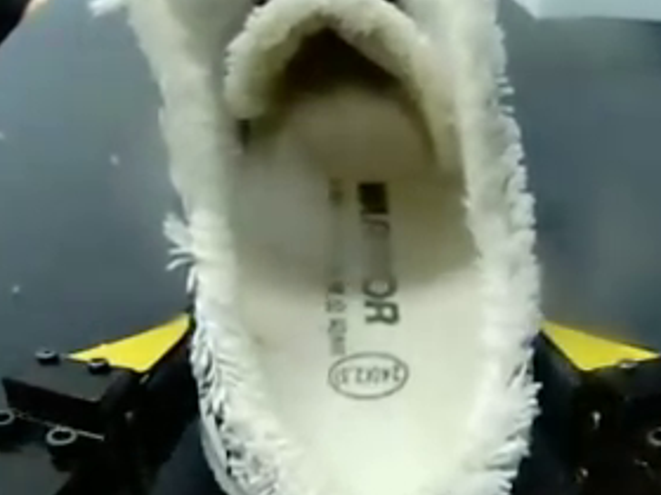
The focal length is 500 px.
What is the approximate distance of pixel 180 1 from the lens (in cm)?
10.7

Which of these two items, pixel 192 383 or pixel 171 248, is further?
pixel 171 248

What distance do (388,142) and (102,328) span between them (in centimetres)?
10.4

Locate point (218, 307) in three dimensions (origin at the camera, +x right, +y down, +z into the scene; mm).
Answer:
(-20, 11, 89)

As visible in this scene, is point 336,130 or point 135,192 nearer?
point 336,130

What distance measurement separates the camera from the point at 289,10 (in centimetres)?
10.5

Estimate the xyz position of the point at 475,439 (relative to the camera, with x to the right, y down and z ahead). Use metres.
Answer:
(0.025, 0.035, 0.082)

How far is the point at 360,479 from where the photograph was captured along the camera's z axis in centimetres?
8.8

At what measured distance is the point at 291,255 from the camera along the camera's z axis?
130 millimetres

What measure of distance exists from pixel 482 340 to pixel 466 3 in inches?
2.84

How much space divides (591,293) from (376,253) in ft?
0.244

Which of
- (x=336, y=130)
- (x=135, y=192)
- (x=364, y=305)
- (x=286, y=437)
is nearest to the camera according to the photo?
(x=286, y=437)

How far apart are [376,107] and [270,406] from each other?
9.3 cm

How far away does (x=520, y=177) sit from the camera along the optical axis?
0.094 m

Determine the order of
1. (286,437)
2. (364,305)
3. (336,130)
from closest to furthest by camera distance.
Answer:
1. (286,437)
2. (364,305)
3. (336,130)

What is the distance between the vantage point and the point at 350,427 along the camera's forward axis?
0.099 meters

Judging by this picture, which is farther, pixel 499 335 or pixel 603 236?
pixel 603 236

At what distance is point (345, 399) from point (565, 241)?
0.337ft

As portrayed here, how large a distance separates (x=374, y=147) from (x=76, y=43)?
0.240 meters

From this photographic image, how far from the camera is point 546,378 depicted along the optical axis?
9.1cm

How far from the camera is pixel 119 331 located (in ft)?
0.462

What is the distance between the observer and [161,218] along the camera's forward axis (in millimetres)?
172

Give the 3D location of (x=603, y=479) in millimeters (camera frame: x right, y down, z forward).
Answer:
(45, 42, 70)
